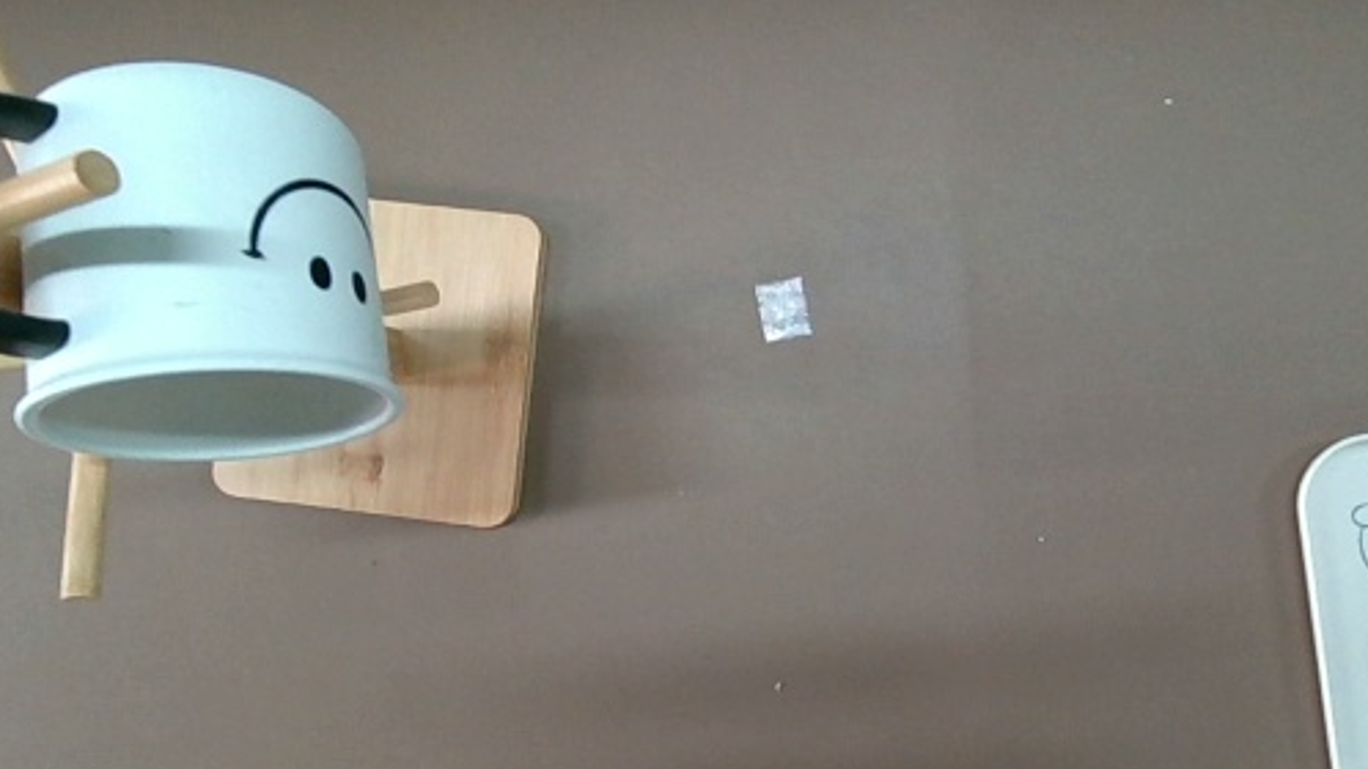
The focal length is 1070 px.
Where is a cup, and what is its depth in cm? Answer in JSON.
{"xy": [204, 262], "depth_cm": 26.3}
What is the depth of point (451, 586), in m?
0.560
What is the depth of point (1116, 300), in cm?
53.3
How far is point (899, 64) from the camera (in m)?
0.535
